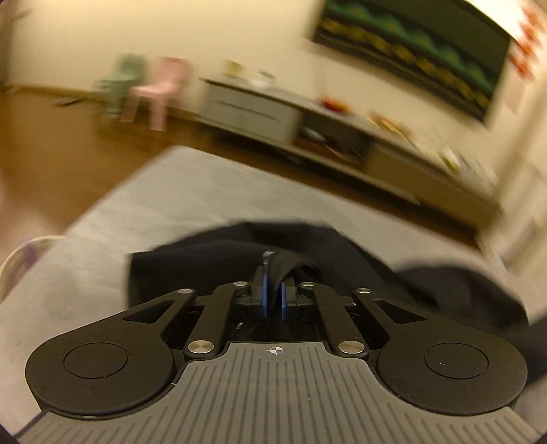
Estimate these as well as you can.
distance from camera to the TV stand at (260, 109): 1.47 m
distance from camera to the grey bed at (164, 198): 0.39 m
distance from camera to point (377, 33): 1.26 m
